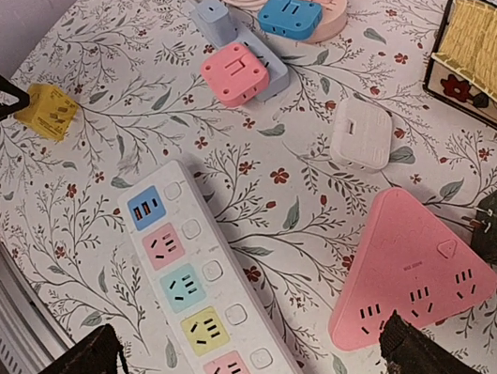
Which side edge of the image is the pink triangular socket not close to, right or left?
Left.
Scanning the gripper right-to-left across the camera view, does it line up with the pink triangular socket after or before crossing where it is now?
Before.
